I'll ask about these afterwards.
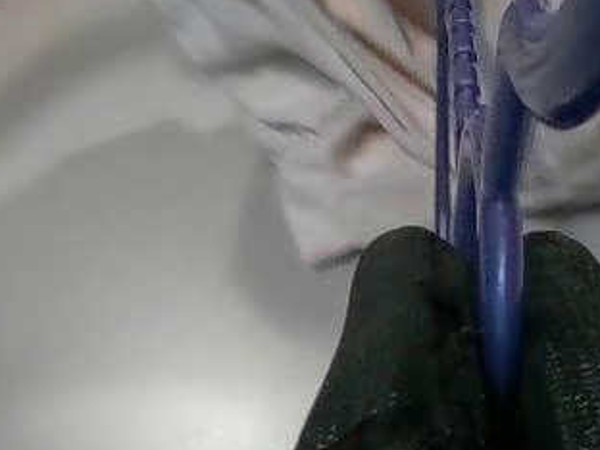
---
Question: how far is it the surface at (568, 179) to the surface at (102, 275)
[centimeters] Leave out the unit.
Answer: 17.4

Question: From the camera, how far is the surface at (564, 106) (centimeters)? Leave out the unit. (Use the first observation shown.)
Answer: 5.5

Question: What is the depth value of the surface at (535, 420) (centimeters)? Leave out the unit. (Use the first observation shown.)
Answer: 6.2

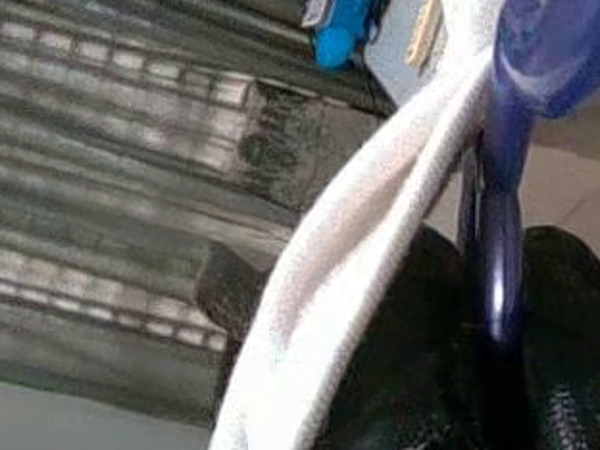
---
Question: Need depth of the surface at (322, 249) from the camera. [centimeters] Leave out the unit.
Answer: 8.5

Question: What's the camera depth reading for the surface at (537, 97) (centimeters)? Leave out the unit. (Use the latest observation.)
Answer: 6.2

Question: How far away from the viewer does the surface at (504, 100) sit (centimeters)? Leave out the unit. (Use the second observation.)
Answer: 7.1

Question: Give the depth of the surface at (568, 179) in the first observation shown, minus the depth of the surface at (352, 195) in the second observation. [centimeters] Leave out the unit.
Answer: 13.7

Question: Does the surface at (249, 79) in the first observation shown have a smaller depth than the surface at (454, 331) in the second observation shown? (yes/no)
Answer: no

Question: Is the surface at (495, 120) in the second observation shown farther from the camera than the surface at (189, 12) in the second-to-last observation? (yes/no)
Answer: no

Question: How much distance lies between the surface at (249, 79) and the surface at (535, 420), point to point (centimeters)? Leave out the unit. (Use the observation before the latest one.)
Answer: 19.7

